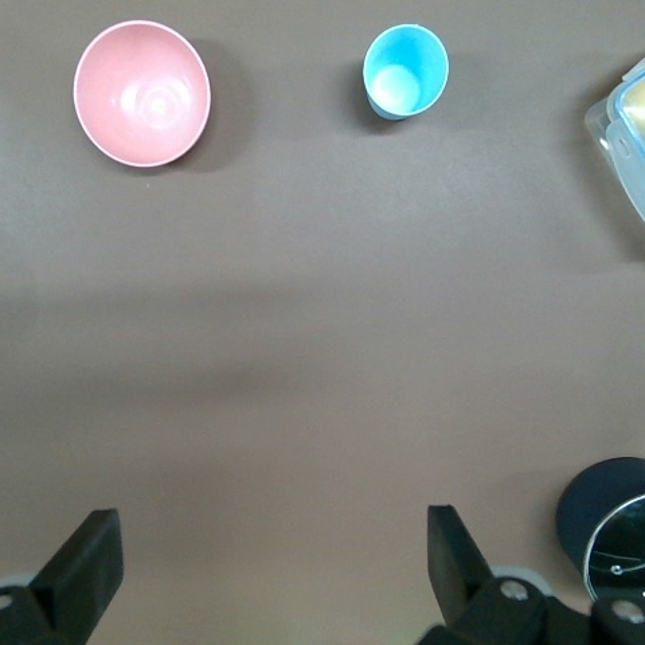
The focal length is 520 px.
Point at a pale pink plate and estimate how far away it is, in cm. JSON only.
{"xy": [141, 81], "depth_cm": 54.5}
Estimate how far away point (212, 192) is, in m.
0.58
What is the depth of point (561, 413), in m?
0.61
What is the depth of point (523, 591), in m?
0.10
